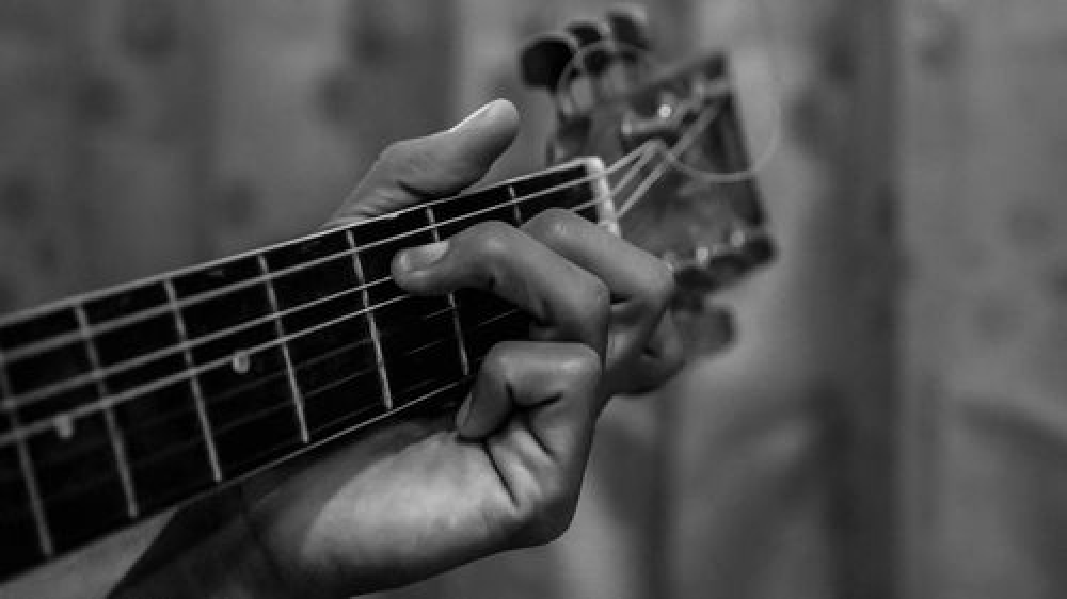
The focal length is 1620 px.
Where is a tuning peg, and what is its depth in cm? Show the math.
Pixel: (549, 67)
Edges: (540, 35), (562, 111)
Size in pixels = √((562 - 540)² + (111 - 35)²) = 79 px
True size ≈ 2.6 cm
Distance = focal length × true size / size in pixels = 1620 × 2.6 / 79 = 53.3 cm
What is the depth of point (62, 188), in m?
0.692
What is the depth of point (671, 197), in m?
0.535
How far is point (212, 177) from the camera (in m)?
0.688
